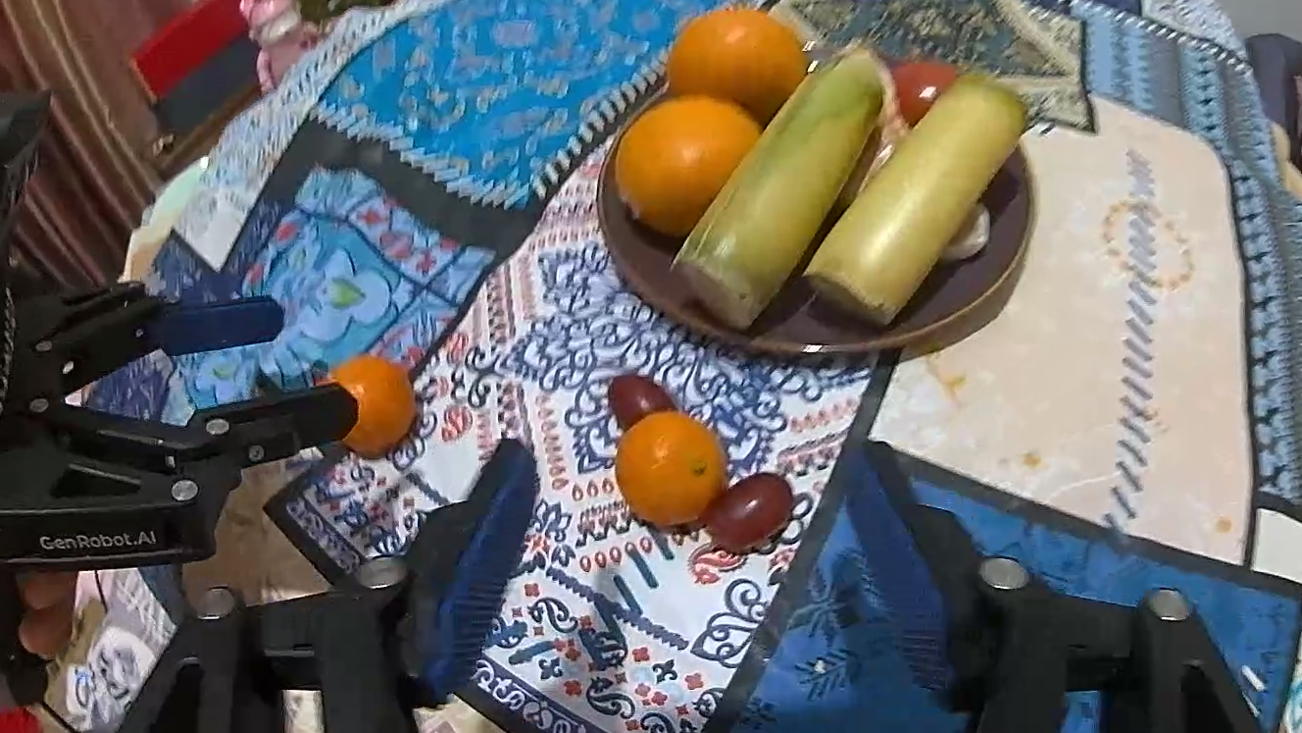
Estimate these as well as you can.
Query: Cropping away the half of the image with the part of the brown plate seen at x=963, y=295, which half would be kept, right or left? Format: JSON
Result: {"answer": "left"}
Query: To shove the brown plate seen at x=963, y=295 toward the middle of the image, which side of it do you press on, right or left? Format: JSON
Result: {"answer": "right"}
